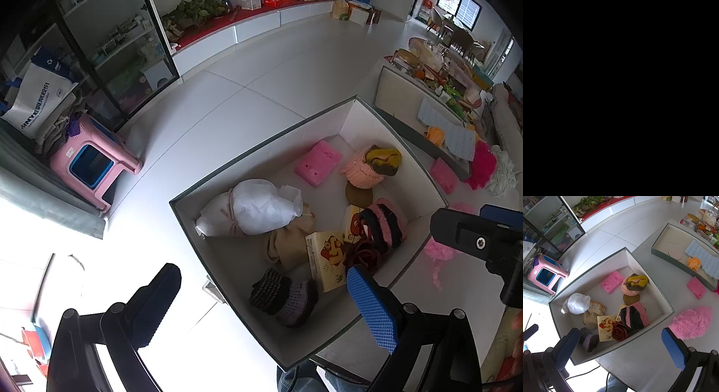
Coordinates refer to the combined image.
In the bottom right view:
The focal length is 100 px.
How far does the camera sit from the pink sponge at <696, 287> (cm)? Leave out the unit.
24.2
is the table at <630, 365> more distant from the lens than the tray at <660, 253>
No.
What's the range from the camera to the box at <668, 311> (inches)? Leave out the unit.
7.7
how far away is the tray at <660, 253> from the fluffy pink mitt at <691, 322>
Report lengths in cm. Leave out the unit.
23.0
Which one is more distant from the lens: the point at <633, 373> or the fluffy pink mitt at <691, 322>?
point at <633, 373>
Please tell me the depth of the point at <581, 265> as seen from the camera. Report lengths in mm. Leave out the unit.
1025
